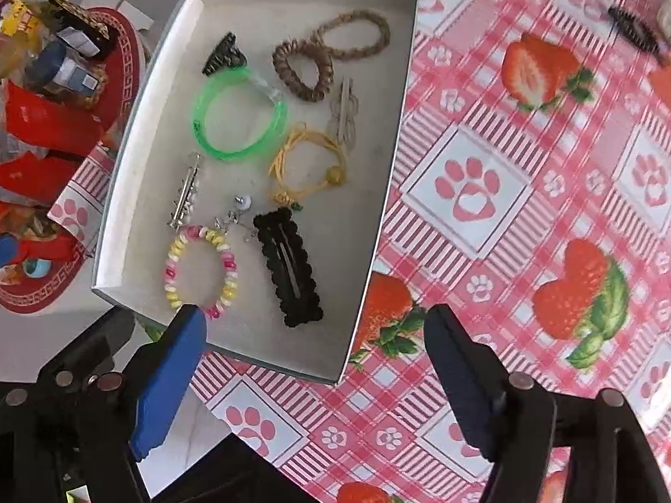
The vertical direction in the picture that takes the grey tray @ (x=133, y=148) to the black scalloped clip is down.
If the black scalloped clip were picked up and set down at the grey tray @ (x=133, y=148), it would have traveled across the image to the left.
